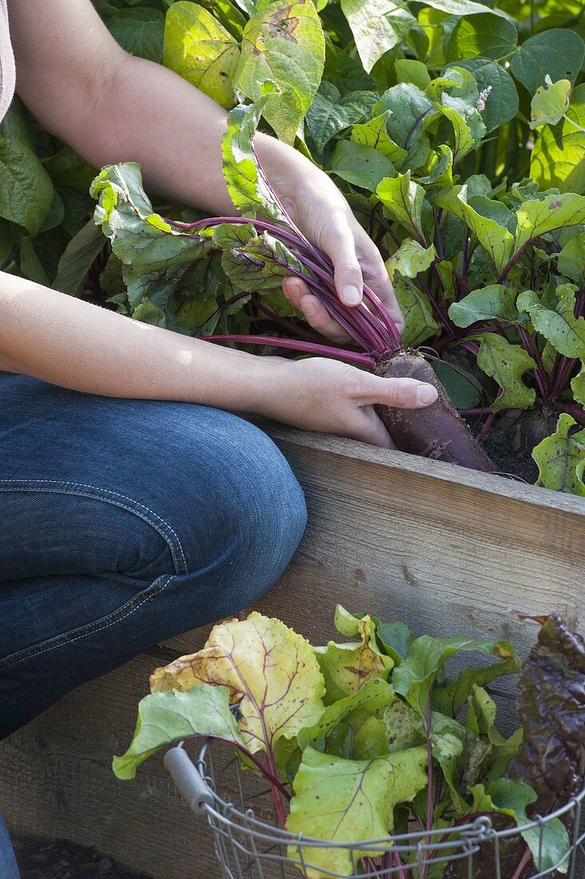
The harvested beet greens @ <268, 264>, length end to end? Estimated 393 millimeters.
Pick the farther one: the harvested beet greens @ <268, 264> or the basket handle. The harvested beet greens is farther.
